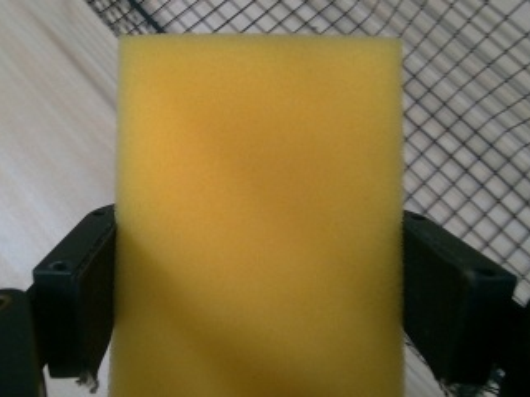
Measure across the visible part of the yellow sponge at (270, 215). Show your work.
Physical span ≈ 6.5 cm
Opposite edges: (118, 215), (399, 215)
Span in the image = 399 - 118 = 281 px
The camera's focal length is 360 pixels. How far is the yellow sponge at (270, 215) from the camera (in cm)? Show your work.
Distance from the camera = focal length × physical span / span in the image = 360 × 6.5 / 281 = 8.3 cm
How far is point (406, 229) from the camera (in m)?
0.083
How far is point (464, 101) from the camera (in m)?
0.234
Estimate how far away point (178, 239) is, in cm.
8.0
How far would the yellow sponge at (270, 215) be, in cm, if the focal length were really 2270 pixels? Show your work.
Distance from the camera = focal length × physical span / span in the image = 2270 × 6.5 / 281 = 52.5 cm
